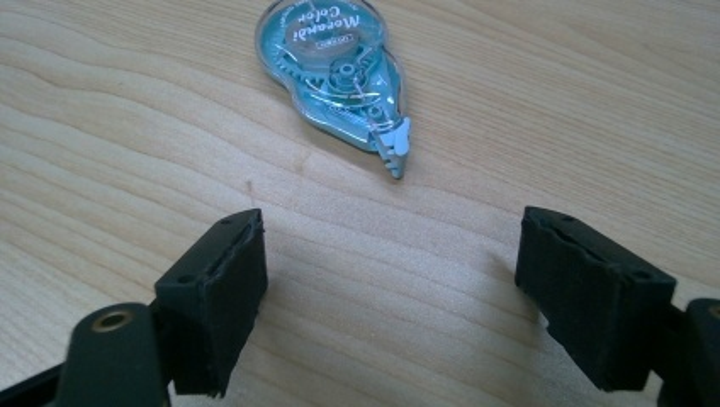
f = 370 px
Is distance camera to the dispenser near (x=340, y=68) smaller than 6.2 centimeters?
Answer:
No
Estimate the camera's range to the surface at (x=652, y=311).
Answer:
6.0 centimeters
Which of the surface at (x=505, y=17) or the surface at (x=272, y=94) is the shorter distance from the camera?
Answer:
The surface at (x=272, y=94)
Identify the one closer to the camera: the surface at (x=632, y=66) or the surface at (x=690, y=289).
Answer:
The surface at (x=690, y=289)
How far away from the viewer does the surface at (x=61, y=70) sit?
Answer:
14.9 centimeters
